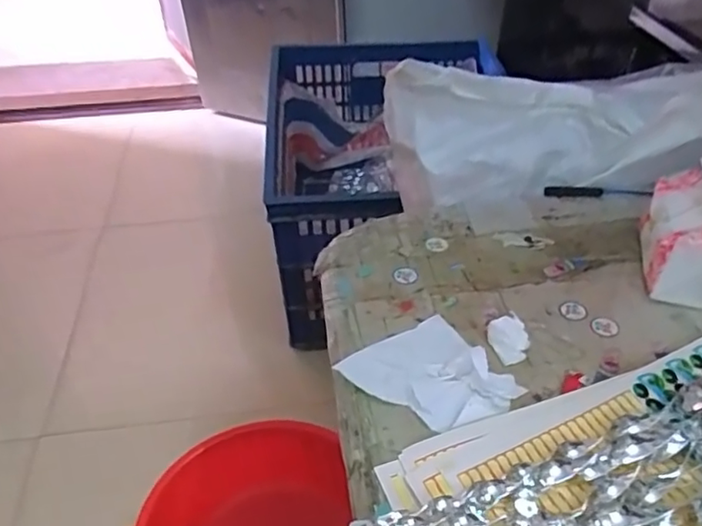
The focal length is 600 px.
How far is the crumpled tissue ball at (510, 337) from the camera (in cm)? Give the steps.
Endpoints: (508, 314), (508, 366)
Physical size ≈ 4.8 cm
Size in pixels = 366 - 314 = 52 px
Depth = focal length × physical size / size in pixels = 600 × 4.8 / 52 = 55.4 cm
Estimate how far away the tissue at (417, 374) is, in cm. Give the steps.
Endpoints: (334, 366), (524, 393)
Physical size ≈ 16.9 cm
Size in pixels = √((524 - 334)² + (393 - 366)²) = 192 px
Depth = focal length × physical size / size in pixels = 600 × 16.9 / 192 = 52.8 cm
